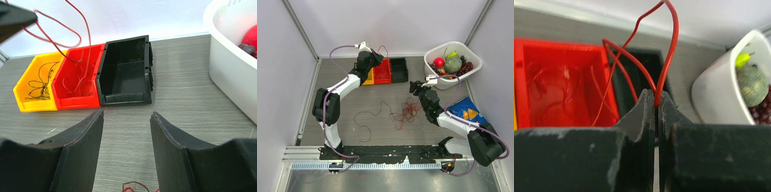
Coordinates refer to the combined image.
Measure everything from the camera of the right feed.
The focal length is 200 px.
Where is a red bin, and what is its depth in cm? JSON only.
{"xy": [553, 45], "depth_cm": 26.2}
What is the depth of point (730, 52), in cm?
45.4
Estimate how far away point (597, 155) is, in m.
0.031
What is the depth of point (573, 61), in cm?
30.8
